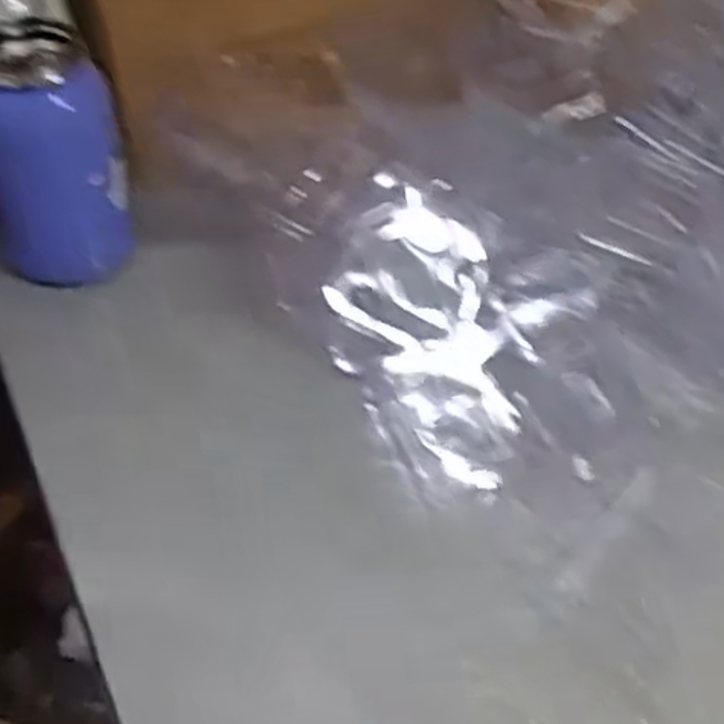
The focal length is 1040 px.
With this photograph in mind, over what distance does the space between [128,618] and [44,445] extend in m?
0.121

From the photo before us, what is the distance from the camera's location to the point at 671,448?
0.498 meters

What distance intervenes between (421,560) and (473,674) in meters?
0.061

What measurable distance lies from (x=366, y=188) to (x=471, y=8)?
0.161 m

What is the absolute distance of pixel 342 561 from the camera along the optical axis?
492 millimetres

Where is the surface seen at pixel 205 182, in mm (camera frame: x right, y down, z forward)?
(-100, -115, 666)

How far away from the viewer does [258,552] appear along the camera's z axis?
0.502 m

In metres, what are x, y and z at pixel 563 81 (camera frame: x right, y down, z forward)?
(0.123, -0.171, 0.627)

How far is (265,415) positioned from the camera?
1.840 feet

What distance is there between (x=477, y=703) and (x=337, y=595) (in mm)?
80

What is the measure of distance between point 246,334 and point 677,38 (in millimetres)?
340

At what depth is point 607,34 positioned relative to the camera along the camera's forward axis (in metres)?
0.646

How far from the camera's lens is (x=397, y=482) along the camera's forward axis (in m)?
0.523

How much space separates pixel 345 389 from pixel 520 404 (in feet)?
0.316

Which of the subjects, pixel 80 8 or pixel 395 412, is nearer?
pixel 395 412

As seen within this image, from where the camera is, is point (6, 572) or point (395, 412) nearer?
point (395, 412)

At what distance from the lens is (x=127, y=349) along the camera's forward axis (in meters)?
0.596

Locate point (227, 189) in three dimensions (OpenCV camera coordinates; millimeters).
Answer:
(-85, -109, 661)

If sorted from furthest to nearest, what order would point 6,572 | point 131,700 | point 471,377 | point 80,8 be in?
point 6,572
point 80,8
point 471,377
point 131,700

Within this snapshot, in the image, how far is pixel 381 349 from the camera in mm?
560

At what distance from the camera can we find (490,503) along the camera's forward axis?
50.6cm

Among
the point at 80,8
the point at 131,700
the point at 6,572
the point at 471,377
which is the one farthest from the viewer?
the point at 6,572

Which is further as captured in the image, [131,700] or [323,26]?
[323,26]
